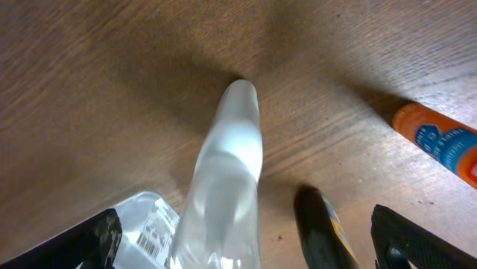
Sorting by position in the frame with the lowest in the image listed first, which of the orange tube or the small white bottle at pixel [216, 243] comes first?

The small white bottle

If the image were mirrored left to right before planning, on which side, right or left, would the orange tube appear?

Left

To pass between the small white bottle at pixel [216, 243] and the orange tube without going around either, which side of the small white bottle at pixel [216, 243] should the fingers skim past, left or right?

Right

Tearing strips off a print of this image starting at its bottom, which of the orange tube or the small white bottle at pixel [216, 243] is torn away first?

The small white bottle

